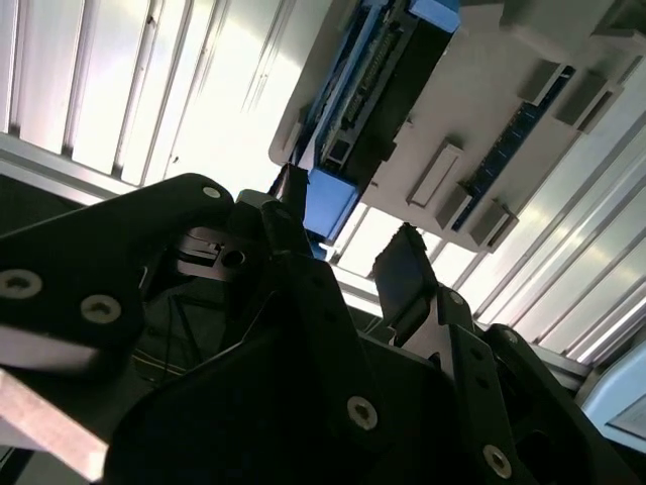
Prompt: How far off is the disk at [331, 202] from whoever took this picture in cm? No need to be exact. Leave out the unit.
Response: 16

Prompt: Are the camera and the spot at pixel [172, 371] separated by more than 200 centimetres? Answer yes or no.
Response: no

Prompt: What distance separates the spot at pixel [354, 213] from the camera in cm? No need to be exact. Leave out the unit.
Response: 35

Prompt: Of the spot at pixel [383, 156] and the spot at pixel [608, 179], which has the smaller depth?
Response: spot at pixel [383, 156]

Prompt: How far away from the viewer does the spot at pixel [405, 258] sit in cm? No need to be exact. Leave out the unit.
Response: 14

